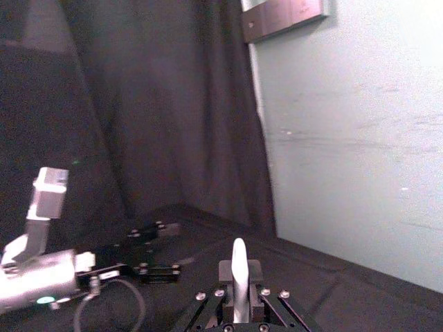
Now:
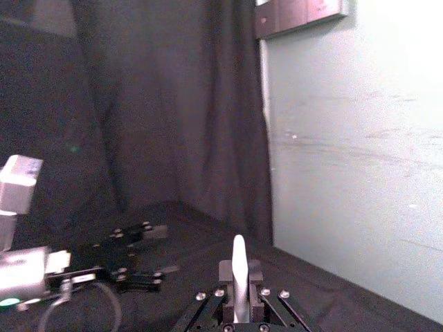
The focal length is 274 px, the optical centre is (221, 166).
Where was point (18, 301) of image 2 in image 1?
[52, 299]
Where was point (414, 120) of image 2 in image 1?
[399, 109]
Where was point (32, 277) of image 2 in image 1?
[64, 276]
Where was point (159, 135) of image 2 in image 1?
[160, 141]
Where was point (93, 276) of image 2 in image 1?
[117, 272]
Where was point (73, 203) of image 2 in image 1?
[82, 212]
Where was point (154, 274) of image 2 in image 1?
[172, 266]
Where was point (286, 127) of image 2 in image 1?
[281, 124]
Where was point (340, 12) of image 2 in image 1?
[322, 13]
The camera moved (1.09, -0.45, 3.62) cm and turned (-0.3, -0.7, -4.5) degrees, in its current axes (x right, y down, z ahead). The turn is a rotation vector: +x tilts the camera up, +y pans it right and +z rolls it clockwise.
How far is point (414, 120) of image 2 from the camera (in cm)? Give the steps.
Match in image 1: (399, 109)
Lens distortion: small
Without the rotation = (399, 109) rotated by (0.3, 0.7, 4.5) degrees = (408, 121)
Parallax in x = 408 - 414 = -6 px, too small to triangulate
Depth by eye: about 58.6 cm
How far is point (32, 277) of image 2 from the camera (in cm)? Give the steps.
Match in image 1: (64, 276)
Lens distortion: small
Without the rotation = (64, 276) rotated by (0.3, 0.7, 4.5) degrees = (61, 261)
Parallax in x = 61 - 32 = 29 px
Pixels from centre = 61 - 221 = -160 px
Depth = (focal length * move right - pixels from centre * move ahead) / parallax = (274 * 1.09 - (-160) * 3.62) / 29 = (298.66 - (-579.2)) / 29 = 877.86 / 29 = 30.3 cm
